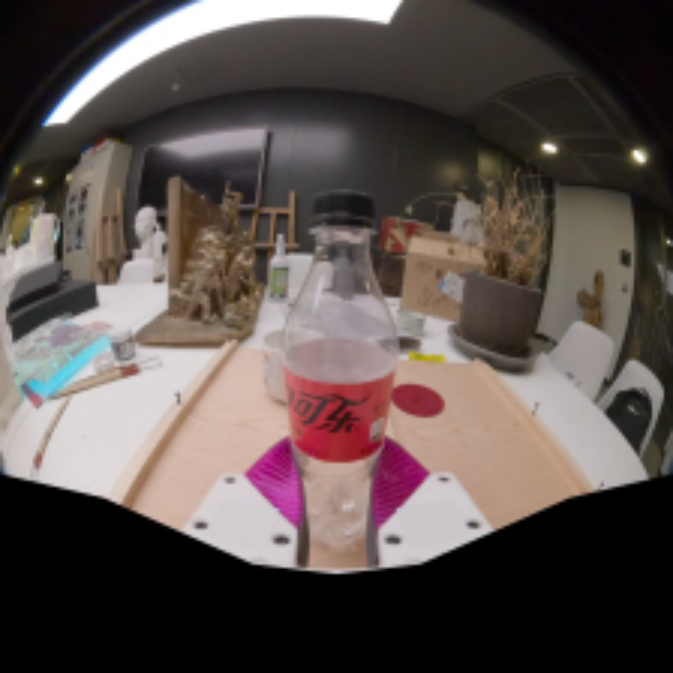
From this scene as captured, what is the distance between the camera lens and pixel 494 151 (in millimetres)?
2202

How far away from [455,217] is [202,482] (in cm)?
245.8

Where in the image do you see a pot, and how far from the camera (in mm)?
[500,310], 508 mm

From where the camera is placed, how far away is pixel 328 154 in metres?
2.085

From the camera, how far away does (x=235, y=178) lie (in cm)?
200.7

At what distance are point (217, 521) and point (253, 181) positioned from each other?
2583 millimetres

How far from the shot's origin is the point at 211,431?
0.933 ft

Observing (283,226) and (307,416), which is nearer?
(307,416)

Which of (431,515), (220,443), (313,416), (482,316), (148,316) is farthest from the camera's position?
(148,316)

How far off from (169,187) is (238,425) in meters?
0.577

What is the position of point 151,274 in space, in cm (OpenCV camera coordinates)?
(-132.0, -42.6, 147.4)

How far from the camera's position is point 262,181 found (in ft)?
6.797

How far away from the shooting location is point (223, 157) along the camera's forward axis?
6.244ft

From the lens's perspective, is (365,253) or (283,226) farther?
(283,226)

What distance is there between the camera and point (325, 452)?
4.08 inches

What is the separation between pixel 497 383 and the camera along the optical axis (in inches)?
17.62

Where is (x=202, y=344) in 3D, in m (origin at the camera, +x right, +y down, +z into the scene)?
(-0.282, 0.019, 0.497)

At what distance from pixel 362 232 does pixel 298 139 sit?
2681 mm

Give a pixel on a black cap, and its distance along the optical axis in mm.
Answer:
(347,214), 91 mm
